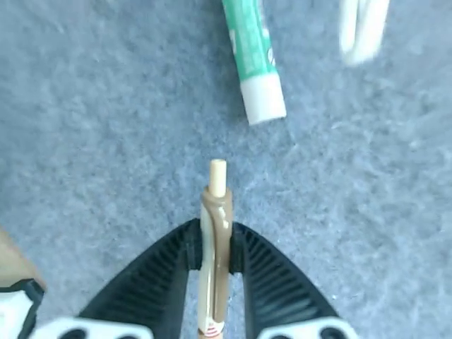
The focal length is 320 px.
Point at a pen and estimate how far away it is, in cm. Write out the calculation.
Location: (215, 202)
Edge pixels: (202, 248), (229, 249)
Size in pixels = √((229 − 202)² + (249 − 248)²) = 27 px
Physical size ≈ 1.0 cm
Distance from the camera = focal length × physical size / size in pixels = 320 × 1.0 / 27 = 11.9 cm
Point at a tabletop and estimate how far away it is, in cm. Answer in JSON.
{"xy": [106, 128], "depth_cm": 18.1}
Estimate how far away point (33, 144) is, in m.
0.180
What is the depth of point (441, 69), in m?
0.180
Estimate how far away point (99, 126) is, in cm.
18.1
